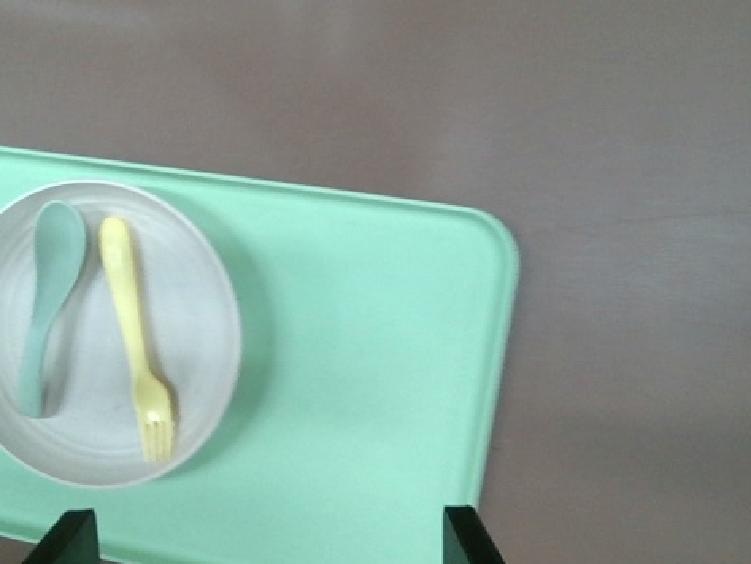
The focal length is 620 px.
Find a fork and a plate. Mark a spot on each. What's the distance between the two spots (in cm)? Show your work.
Fork: pixel (151, 396), depth: about 40.1 cm
Plate: pixel (83, 444), depth: about 41.5 cm
Offset in the image plane: about 6.1 cm
Depth offset = 41.5 - 40.1 = 1.4 cm
Distance = sqrt(offset in the image plane^2 + depth offset^2) = sqrt(6.1^2 + 1.4^2) = 6.3 cm
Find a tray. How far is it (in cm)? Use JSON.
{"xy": [377, 297], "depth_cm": 38.5}
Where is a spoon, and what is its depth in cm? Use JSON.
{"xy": [59, 237], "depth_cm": 39.0}
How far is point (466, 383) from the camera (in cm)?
38.1
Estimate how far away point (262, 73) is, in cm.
38.8
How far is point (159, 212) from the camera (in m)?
0.387
